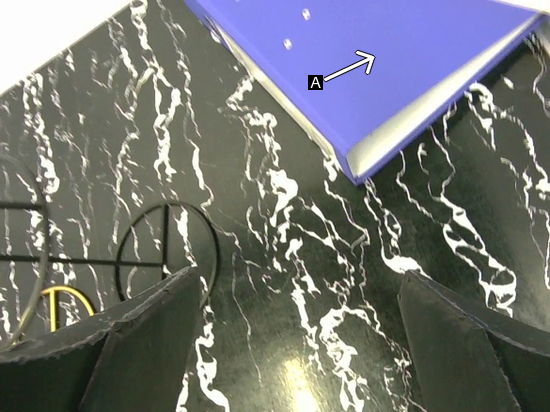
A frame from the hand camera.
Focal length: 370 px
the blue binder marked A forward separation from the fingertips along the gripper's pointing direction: 0.214 m
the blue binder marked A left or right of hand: right
